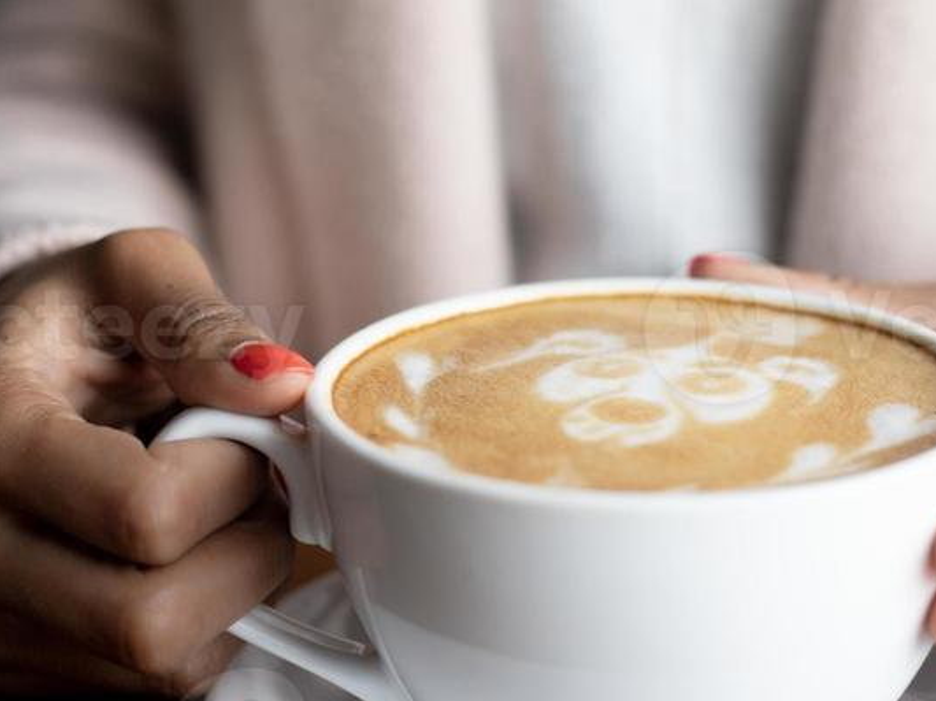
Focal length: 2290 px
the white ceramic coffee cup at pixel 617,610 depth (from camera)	37.0 centimeters
